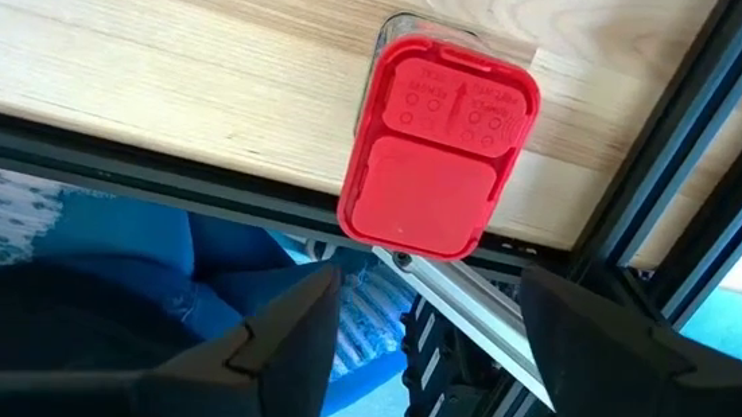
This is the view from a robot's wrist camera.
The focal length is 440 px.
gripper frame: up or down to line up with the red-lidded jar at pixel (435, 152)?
Up.
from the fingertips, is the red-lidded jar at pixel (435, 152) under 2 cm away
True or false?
False.
